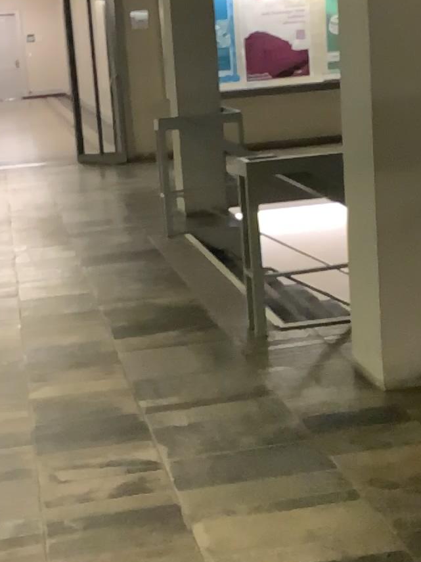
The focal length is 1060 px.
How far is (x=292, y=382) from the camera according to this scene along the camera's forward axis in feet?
14.7

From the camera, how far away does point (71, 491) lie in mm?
3629

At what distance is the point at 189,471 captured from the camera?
3.74 m

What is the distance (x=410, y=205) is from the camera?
4337 mm
